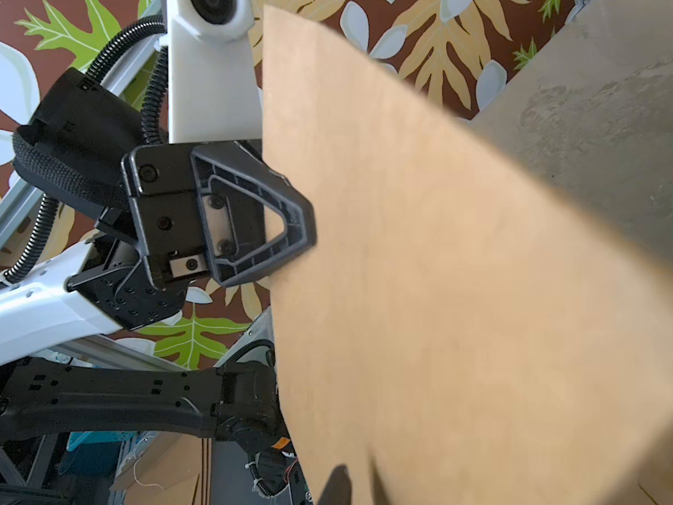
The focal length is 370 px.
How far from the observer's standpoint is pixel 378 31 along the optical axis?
23.49 inches

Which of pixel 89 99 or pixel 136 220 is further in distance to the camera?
pixel 89 99

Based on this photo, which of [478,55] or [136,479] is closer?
[478,55]

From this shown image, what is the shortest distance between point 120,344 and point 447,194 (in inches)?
32.91

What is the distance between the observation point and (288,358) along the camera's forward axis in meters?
0.19

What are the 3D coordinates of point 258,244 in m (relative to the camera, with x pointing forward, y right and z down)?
(0.197, -0.038, -0.003)

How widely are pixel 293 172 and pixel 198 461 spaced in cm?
68.4

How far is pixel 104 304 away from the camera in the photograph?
0.955ft

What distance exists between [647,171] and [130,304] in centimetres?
51.5

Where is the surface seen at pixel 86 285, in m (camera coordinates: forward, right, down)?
(0.284, -0.171, 0.022)

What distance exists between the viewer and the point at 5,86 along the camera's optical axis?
529mm

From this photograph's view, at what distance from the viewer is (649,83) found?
1.410ft

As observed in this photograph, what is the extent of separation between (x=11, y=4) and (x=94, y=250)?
38.2 centimetres

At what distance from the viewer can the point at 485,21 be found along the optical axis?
0.63 meters

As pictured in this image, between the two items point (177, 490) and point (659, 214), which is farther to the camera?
point (177, 490)

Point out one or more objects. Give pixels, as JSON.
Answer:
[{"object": "bag", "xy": [458, 314]}]

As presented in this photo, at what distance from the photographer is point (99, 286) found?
28.4 cm

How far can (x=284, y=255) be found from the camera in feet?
0.53
